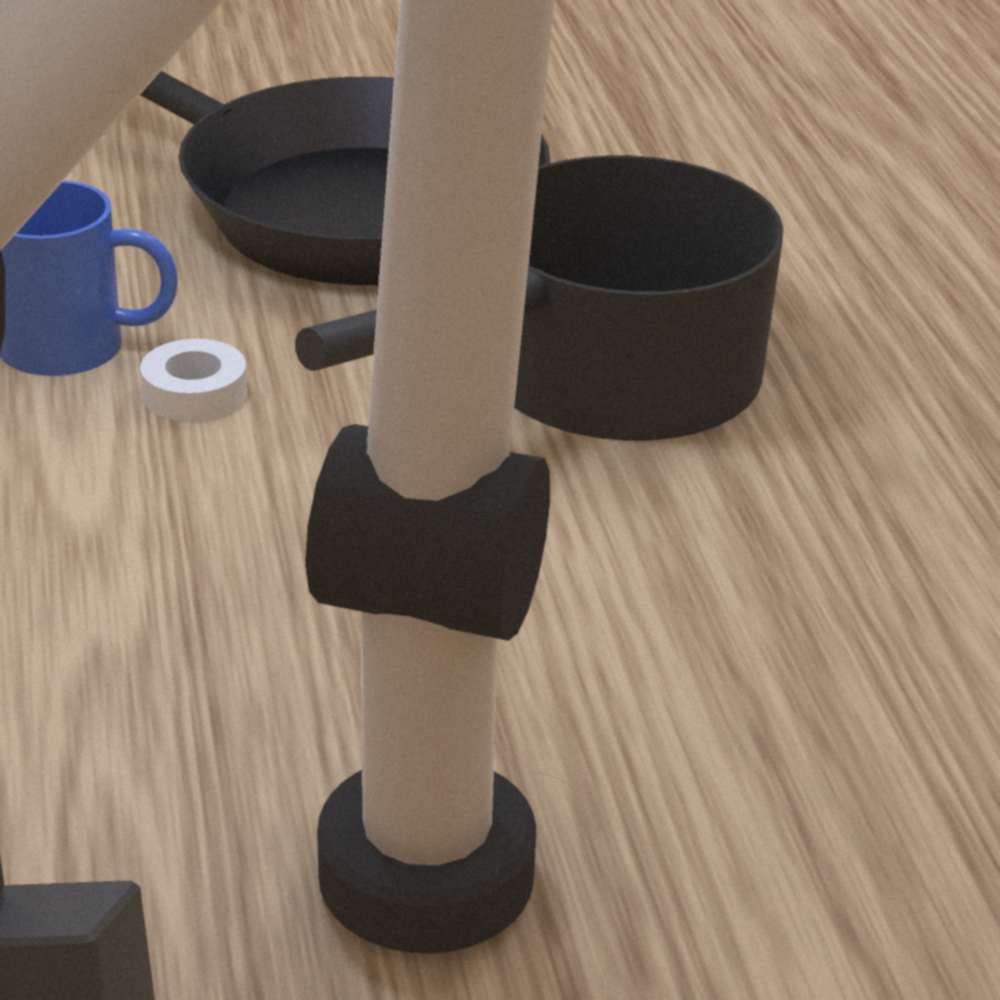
The surface at <726, 160> is farther from the camera than the surface at <693, 306> by 344 millimeters.
The camera sees the pot at <629, 337> at a depth of 1188 millimeters.
The surface at <785, 414> and the surface at <589, 641> differ in depth, and the closer of them is the surface at <589, 641>.
Of the surface at <129, 325> and the surface at <320, 820>, the camera is closer to the surface at <320, 820>.
Of the surface at <656, 657> and the mug at <73, 285>, the more distant from the viewpoint is the mug at <73, 285>.
